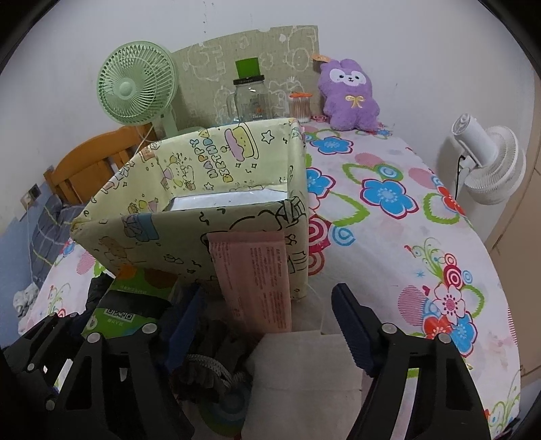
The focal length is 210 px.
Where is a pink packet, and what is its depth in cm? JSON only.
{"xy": [250, 262], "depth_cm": 10.5}
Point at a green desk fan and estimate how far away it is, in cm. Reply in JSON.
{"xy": [138, 78], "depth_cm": 27.8}
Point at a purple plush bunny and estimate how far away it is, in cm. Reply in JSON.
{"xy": [352, 107], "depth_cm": 37.7}
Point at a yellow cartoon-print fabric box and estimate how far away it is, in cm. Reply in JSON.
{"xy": [124, 225], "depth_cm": 10.7}
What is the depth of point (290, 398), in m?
0.091
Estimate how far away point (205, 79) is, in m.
0.470
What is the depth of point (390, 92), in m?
0.434
